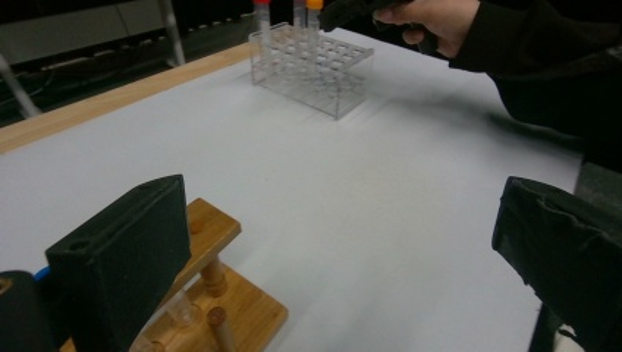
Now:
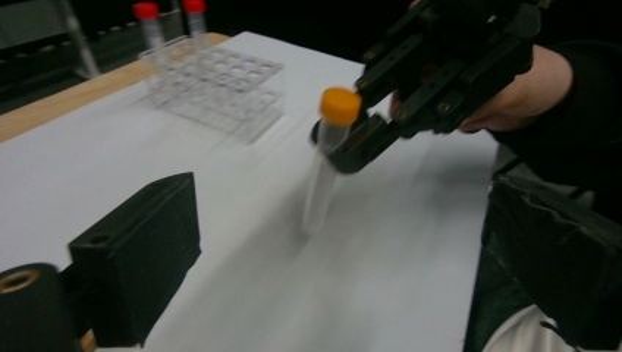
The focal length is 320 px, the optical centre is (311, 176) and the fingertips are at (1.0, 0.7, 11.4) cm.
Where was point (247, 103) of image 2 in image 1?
[338, 82]
